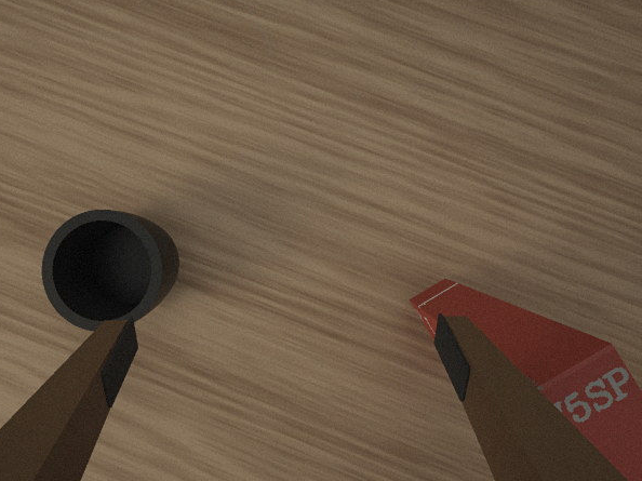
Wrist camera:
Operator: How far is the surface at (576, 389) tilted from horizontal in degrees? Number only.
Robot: 0
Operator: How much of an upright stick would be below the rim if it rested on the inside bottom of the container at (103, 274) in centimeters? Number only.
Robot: 3
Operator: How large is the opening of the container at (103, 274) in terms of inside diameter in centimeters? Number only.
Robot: 4
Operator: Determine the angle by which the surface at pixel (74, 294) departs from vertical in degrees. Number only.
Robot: 3
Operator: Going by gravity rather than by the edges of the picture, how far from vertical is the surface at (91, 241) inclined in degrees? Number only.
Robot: 7
